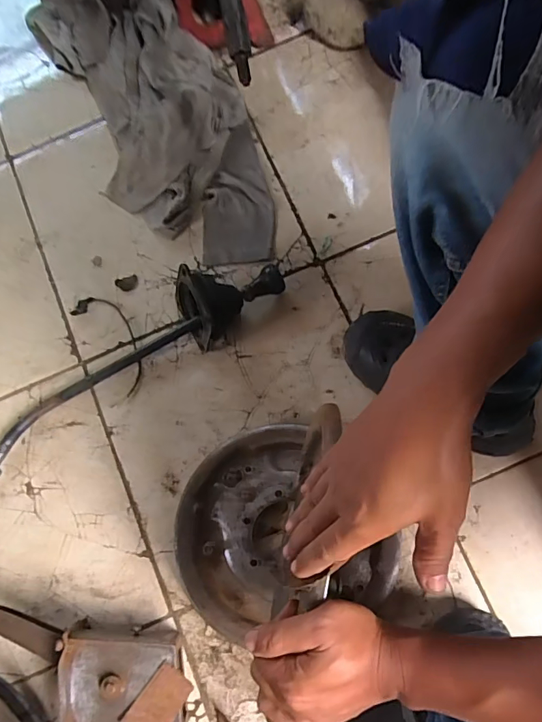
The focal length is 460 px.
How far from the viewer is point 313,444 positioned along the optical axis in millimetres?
532

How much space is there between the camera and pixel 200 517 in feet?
1.98

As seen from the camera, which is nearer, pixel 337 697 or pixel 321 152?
pixel 337 697

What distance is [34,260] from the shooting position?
2.557 ft

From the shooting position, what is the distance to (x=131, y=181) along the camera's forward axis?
79.3 cm

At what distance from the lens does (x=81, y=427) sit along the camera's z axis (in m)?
0.69

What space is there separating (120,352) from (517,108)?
0.58 metres

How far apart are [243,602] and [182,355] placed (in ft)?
1.22

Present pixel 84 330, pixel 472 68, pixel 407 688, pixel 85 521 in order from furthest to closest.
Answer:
pixel 84 330, pixel 85 521, pixel 472 68, pixel 407 688

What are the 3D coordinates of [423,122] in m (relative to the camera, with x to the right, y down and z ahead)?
(0.100, -0.150, 0.324)

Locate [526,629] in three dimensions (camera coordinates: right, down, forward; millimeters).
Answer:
(330, 348, 529)

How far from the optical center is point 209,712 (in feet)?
1.80

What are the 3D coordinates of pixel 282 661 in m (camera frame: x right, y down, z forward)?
(0.008, 0.204, 0.280)

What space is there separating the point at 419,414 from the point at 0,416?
26.40 inches

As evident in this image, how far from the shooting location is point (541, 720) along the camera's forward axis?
22.0 cm

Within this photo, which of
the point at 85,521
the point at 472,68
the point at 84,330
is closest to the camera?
the point at 472,68

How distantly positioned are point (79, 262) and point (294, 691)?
69.8cm

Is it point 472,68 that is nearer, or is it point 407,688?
point 407,688

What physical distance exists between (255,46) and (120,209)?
348 millimetres

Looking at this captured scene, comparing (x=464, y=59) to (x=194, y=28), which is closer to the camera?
(x=464, y=59)

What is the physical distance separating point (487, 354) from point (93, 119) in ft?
2.71

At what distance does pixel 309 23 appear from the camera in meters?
0.83

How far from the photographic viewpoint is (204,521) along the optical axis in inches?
23.77
